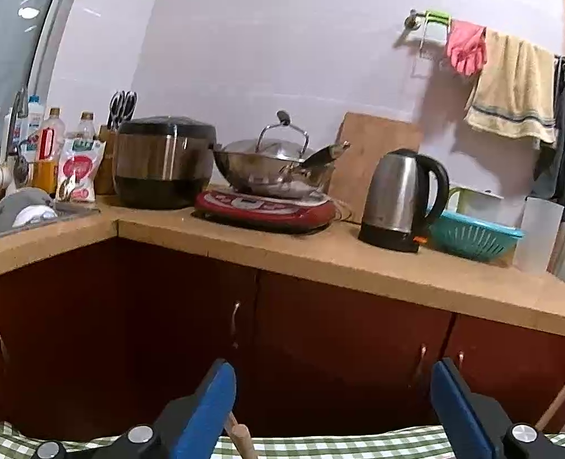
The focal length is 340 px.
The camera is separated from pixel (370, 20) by 103 cm.
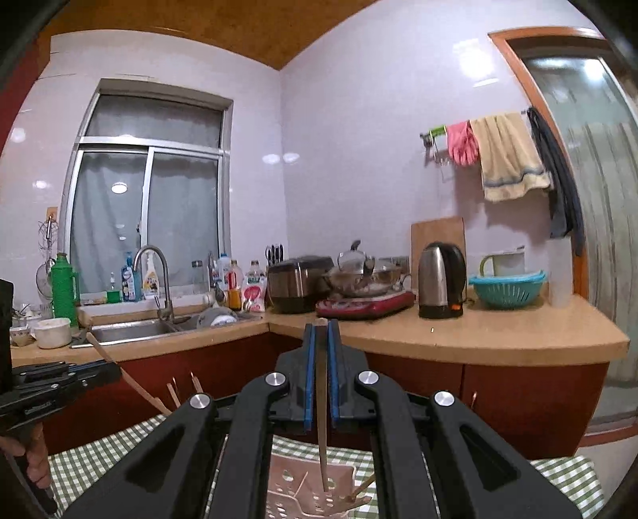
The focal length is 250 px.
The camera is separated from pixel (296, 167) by 166 cm.
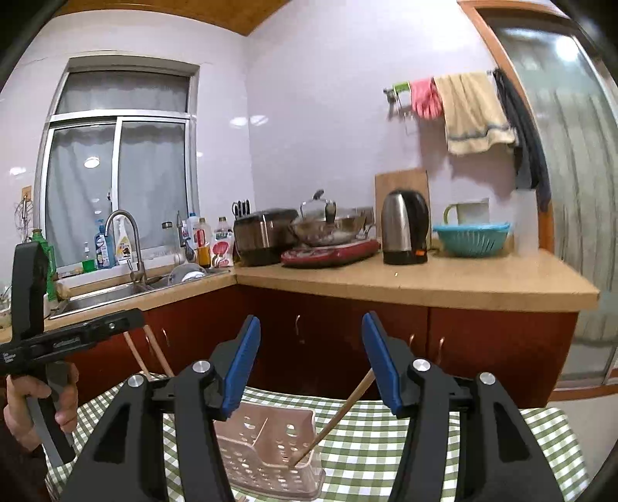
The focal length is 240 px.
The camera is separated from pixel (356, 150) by 109 cm.
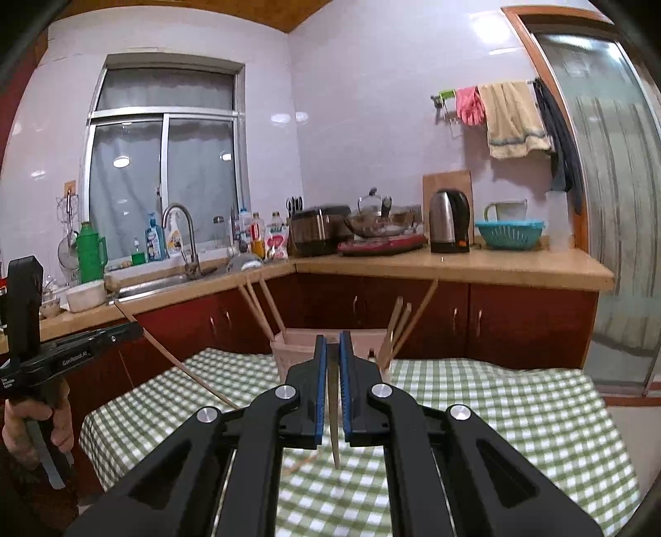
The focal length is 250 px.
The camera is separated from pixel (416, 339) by 75 cm.
